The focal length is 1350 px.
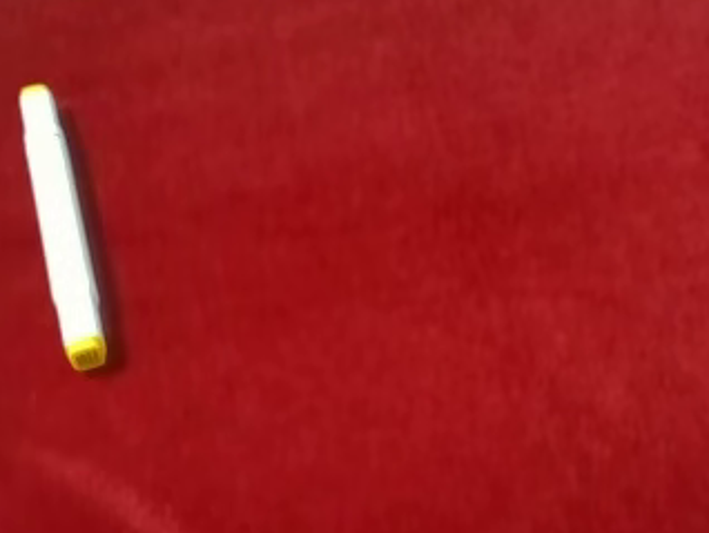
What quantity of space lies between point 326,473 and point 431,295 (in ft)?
0.278

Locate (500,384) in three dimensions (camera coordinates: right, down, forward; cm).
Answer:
(5.1, 4.1, 47.1)

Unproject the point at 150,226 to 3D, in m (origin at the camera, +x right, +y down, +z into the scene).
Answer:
(-0.080, -0.016, 0.540)

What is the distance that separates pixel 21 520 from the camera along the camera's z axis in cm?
45.3

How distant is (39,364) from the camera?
1.635ft

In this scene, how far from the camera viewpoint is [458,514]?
438mm

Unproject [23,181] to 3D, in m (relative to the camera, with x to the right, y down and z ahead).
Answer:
(-0.135, -0.035, 0.564)

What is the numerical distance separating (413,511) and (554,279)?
0.111m

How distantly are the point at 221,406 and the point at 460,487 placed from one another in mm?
91

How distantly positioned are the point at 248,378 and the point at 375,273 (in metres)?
0.065

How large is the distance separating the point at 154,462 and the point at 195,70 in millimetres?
206

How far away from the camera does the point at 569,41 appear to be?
23.21 inches

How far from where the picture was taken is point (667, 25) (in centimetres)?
59.0

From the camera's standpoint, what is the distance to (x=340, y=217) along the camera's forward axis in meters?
0.533

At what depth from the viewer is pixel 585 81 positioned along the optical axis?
57.1cm

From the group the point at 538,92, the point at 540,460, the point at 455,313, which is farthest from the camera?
the point at 538,92

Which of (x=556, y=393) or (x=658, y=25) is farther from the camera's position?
(x=658, y=25)

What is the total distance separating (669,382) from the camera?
1.523ft

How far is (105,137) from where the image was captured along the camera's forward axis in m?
0.577

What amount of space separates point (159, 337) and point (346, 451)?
89mm

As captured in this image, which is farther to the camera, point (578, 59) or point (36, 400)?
point (578, 59)

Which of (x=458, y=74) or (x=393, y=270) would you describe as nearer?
(x=393, y=270)

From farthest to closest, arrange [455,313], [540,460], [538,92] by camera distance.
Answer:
[538,92] > [455,313] > [540,460]
